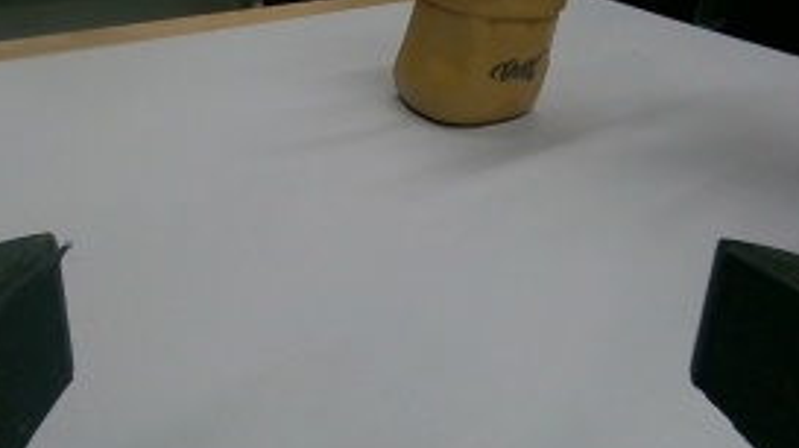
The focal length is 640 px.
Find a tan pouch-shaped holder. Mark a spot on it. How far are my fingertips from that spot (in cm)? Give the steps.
Where the fingertips would meet: at (371, 268), depth ≈ 11.4 cm
Tan pouch-shaped holder: at (472, 54), depth ≈ 31.9 cm
Forward = object depth - fingertip depth = 31.9 - 11.4 = 20.5 cm
Right of the fingertips ≈ 6.9 cm
Down from the fingertips ≈ -9.4 cm
Total distance = √(forward² + right² + down²) = √(20.5² + 6.9² + (-9.4)²) = 23.6 cm
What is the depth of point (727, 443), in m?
0.183
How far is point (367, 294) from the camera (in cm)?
22.6
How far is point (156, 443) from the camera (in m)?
0.169
